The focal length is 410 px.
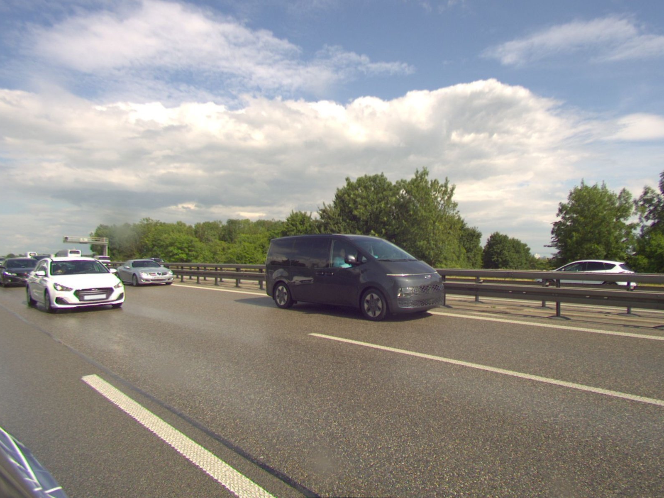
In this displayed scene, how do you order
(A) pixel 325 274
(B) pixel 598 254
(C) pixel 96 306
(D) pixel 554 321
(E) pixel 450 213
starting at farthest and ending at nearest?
(E) pixel 450 213 → (B) pixel 598 254 → (C) pixel 96 306 → (A) pixel 325 274 → (D) pixel 554 321

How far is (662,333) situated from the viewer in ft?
23.1

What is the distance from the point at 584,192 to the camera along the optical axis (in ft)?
98.4

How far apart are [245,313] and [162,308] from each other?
107 inches

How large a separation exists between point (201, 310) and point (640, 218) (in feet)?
114

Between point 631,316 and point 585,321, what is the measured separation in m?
2.10

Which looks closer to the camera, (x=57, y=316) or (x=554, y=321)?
(x=554, y=321)

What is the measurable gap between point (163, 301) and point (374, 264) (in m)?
7.65

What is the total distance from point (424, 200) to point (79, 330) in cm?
4118

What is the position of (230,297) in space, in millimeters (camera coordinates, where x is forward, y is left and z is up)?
(14819, 3596, -1668)

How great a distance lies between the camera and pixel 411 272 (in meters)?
9.64

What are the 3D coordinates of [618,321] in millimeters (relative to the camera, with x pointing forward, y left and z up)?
(8643, -6143, -1502)

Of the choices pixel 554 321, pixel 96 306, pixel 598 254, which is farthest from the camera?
pixel 598 254

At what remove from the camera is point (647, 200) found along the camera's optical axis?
31.1 meters

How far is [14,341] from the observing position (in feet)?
24.3

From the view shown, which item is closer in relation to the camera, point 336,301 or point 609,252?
point 336,301

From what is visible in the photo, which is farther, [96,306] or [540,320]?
[96,306]

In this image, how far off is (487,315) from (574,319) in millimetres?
1797

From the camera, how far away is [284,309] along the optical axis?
11167 millimetres

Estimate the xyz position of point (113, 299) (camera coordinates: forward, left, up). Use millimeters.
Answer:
(12221, 6291, -1400)

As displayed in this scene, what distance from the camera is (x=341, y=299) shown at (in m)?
9.61

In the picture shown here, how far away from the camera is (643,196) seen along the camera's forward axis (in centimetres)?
3127

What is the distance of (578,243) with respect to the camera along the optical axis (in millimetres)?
31598
